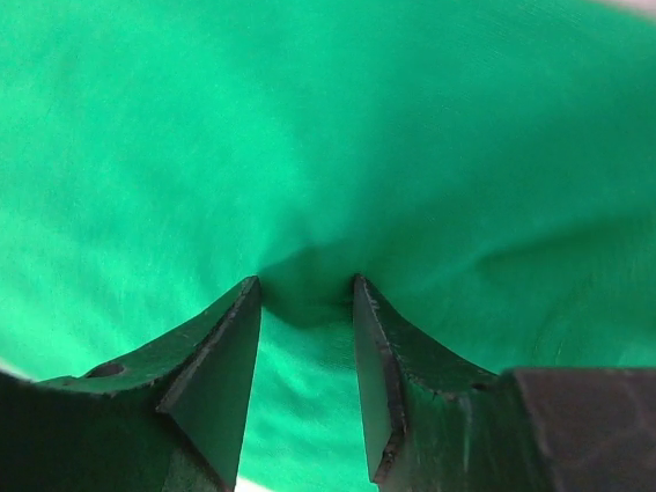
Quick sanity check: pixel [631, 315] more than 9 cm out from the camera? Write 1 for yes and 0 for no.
1
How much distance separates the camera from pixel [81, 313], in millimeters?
192 mm.
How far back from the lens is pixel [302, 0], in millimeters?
112 mm.
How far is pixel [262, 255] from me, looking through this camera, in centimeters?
15.2 cm.
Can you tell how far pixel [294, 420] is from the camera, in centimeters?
18.5 cm.
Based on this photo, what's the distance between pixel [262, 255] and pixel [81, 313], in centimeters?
9.6 cm.
